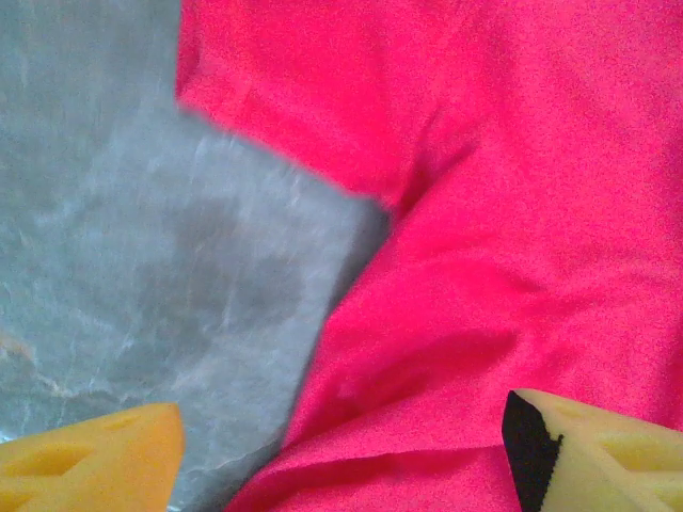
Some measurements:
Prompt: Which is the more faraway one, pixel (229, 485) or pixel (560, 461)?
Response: pixel (229, 485)

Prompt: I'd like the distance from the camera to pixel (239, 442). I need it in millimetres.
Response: 203mm

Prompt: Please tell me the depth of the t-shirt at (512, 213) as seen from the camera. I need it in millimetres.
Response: 223mm

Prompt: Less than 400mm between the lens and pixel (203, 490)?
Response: yep

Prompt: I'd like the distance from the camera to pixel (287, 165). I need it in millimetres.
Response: 199mm

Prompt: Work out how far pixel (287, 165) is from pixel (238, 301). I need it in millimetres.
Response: 68mm

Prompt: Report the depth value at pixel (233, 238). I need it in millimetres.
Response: 194mm

